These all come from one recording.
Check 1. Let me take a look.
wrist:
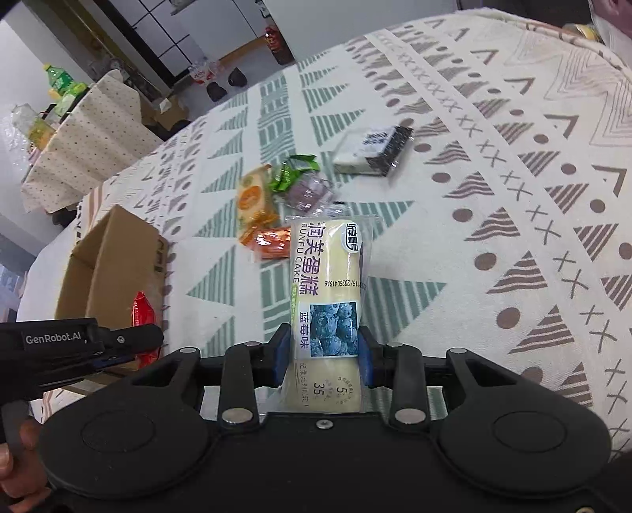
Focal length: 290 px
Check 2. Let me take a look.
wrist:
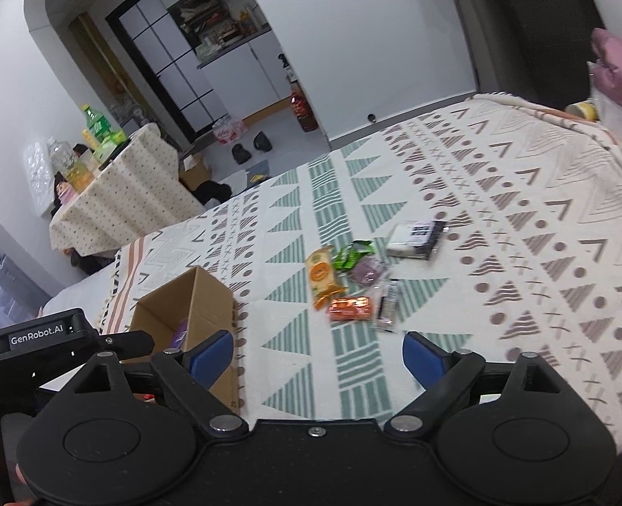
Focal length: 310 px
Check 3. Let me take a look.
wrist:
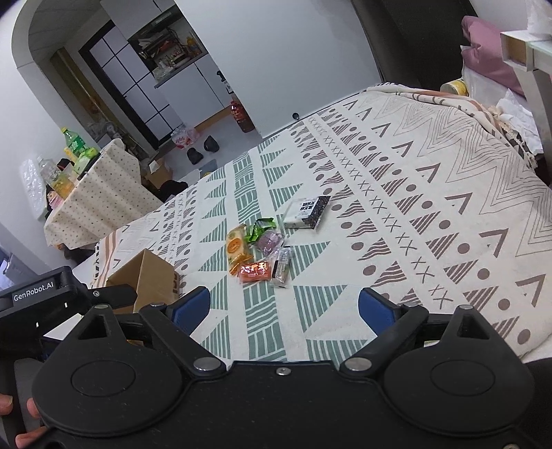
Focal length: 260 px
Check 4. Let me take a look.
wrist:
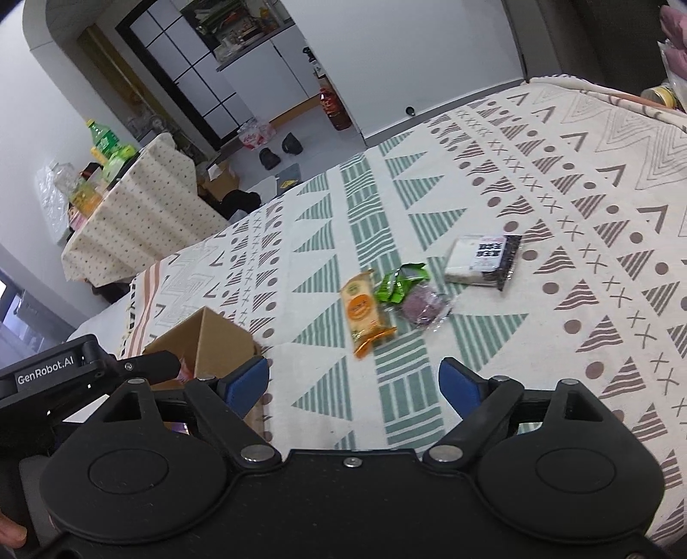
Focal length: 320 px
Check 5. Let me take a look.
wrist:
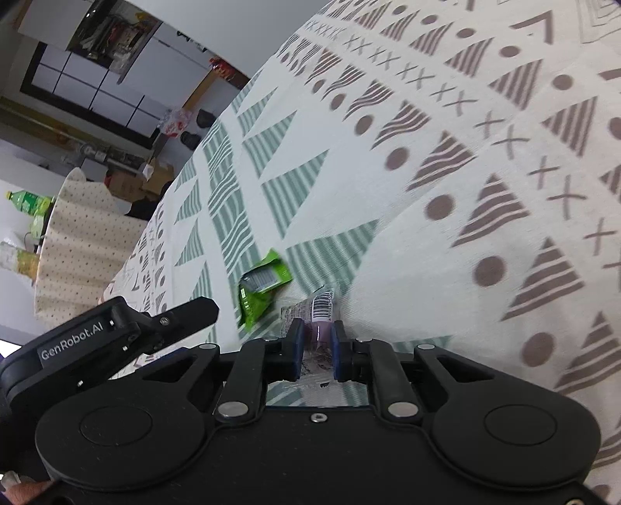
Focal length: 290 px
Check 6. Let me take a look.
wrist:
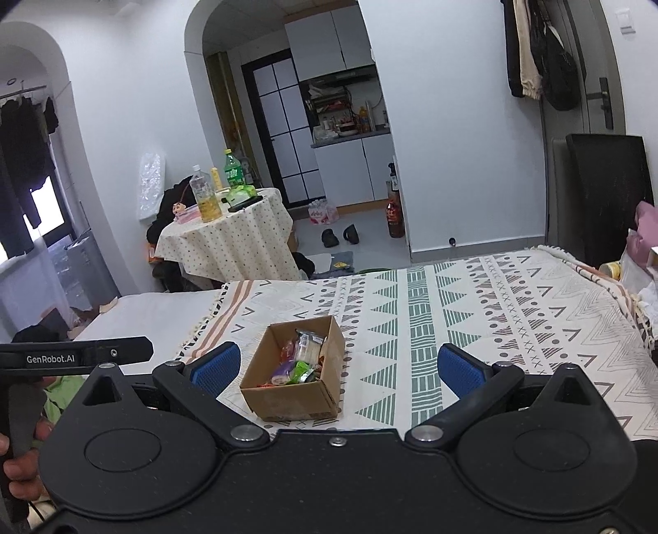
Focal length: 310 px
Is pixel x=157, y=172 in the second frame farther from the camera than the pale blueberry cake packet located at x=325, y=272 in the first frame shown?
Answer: Yes
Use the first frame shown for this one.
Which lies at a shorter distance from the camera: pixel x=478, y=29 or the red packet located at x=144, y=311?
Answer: red packet located at x=144, y=311
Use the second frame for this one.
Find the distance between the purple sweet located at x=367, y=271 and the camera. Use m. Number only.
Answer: 0.383
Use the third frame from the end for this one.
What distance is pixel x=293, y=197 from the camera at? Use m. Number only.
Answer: 0.602
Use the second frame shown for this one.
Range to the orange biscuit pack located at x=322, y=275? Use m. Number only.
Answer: 0.416
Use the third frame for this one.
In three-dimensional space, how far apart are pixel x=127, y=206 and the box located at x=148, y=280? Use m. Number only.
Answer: 0.714
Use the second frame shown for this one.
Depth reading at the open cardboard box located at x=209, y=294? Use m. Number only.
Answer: 0.399
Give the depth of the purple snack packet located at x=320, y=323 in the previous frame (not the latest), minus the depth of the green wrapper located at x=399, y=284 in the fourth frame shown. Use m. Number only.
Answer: -0.191
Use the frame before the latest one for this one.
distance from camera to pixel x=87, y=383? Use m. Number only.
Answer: 0.085
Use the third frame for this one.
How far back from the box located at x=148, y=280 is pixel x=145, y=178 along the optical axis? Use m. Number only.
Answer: 1.613
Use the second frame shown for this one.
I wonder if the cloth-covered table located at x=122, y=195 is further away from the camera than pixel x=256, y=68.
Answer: No
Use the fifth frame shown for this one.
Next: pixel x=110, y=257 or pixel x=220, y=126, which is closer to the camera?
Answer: pixel x=220, y=126
